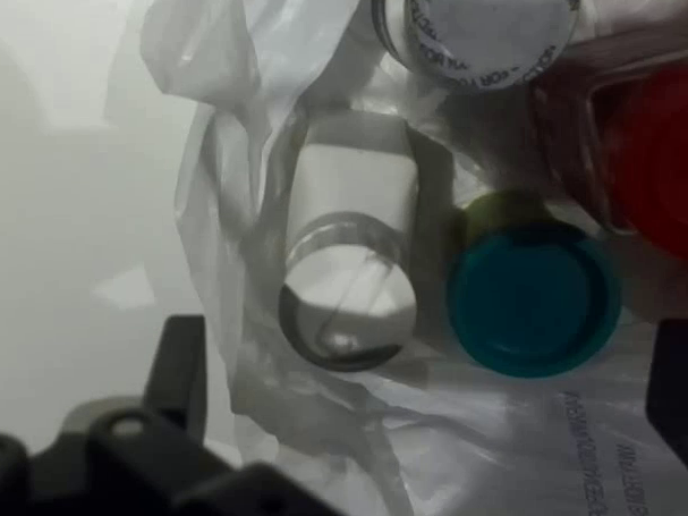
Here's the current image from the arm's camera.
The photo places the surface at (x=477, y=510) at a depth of 25.6 cm.
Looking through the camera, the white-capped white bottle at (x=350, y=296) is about 20.7 cm away.
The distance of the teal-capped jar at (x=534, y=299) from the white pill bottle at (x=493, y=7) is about 9.8 cm.
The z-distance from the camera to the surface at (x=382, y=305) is 20.9 cm.
